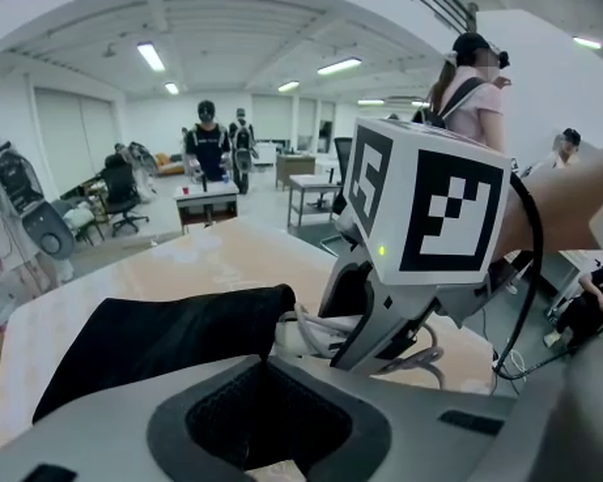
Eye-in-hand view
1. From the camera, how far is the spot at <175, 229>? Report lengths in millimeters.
2534 mm.
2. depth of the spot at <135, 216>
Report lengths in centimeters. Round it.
268 cm.
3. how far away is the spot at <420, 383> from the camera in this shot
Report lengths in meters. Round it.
0.22 m.
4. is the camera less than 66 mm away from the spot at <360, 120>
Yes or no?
No.
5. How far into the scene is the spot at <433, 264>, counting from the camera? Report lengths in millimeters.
90 mm.
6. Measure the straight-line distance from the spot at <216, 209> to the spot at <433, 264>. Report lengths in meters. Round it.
2.19 m.
